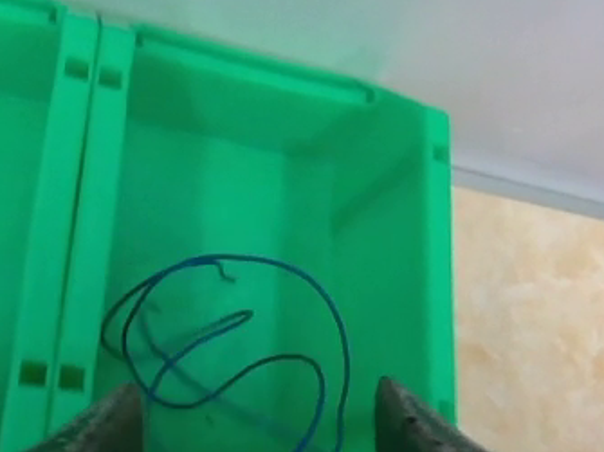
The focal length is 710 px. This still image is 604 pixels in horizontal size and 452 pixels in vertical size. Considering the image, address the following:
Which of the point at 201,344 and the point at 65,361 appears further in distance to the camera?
the point at 201,344

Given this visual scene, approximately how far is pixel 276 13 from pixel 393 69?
0.057 m

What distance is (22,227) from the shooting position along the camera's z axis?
0.842 ft

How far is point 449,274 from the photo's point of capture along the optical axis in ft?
0.763

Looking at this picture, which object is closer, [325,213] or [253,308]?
[253,308]

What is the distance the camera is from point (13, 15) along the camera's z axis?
0.240 metres

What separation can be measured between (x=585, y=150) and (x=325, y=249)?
5.80 inches

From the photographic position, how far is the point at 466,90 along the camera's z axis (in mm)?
311

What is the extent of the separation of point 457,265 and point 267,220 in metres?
0.096

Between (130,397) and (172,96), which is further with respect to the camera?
(172,96)

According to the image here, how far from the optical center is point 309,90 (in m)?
0.279

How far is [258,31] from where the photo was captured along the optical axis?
0.900 feet

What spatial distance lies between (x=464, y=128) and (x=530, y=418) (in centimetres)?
13.8

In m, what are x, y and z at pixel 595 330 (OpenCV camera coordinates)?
(0.147, 0.053, 0.354)

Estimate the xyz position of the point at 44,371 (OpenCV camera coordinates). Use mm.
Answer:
(-65, 36, 172)

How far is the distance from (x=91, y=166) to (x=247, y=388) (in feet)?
0.377

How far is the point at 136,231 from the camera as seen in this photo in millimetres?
274

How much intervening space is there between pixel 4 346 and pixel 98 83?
0.327 ft

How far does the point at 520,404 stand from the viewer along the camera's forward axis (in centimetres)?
32.0

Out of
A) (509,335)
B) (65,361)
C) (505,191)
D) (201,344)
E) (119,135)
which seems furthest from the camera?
(505,191)

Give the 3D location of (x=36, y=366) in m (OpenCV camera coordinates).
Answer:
(-0.066, 0.035, 0.171)

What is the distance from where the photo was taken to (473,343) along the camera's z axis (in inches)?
12.67

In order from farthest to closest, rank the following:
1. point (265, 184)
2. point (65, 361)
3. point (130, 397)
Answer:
point (265, 184), point (65, 361), point (130, 397)
